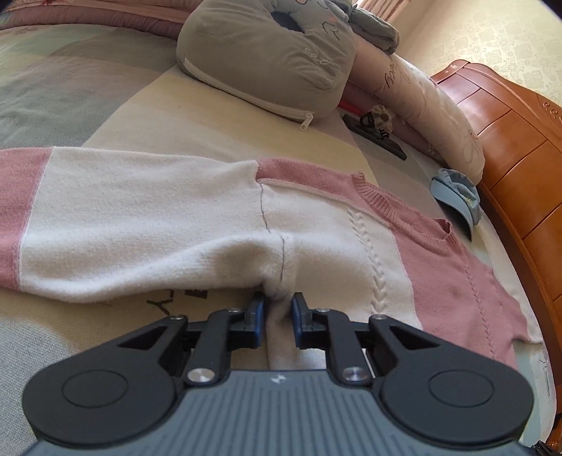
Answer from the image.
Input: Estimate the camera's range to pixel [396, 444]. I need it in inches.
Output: 1.3 inches
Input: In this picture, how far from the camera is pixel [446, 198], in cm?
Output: 47.3 centimeters
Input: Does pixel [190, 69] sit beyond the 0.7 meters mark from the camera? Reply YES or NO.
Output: NO
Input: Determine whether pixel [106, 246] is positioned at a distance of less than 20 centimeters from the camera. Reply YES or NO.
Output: YES
